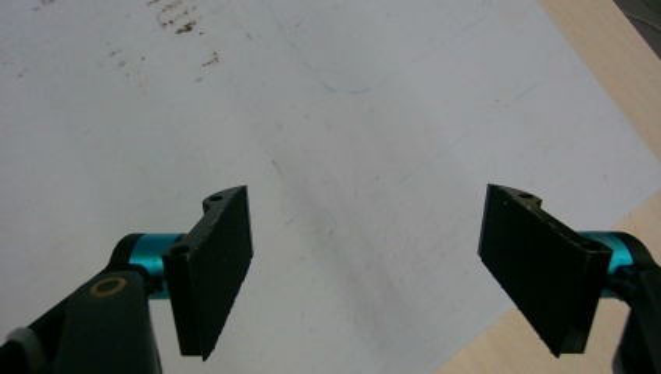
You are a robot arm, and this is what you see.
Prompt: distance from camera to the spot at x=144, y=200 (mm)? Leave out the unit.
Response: 236

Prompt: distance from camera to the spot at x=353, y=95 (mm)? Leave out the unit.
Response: 262

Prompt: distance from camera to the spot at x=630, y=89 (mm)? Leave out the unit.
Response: 298

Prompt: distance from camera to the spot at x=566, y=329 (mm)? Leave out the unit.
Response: 71

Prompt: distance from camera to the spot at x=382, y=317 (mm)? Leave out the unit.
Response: 239

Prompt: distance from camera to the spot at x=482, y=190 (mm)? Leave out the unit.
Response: 260

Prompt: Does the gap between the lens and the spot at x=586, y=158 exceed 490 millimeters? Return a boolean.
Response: False

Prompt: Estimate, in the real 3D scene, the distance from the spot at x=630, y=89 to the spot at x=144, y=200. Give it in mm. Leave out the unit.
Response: 412

